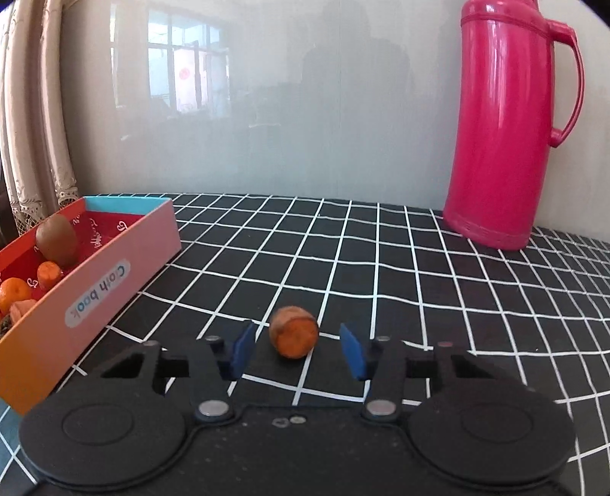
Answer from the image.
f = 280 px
Question: Checking: how far is the black grid-lined tablecloth @ (381, 267) from my camera right now?
a. 14.9 cm
b. 8.6 cm
c. 44.1 cm
d. 25.6 cm
Answer: d. 25.6 cm

Question: What is the distance between the camera and the carrot stub @ (294, 337)?
a. 16.1 cm
b. 30.6 cm
Answer: a. 16.1 cm

Question: Compute the depth of the box @ (114, 274) in camera coordinates.
a. 6.0 cm
b. 10.7 cm
c. 33.9 cm
d. 19.1 cm
Answer: d. 19.1 cm

Question: Find the distance between the point at (350, 214) and the camera.
a. 50.1 cm
b. 25.0 cm
c. 17.6 cm
d. 35.4 cm
Answer: d. 35.4 cm

Question: dist the point at (532, 307) to the black grid-lined tablecloth @ (381, 267)?
a. 10.9 cm
b. 7.7 cm
c. 15.7 cm
Answer: c. 15.7 cm

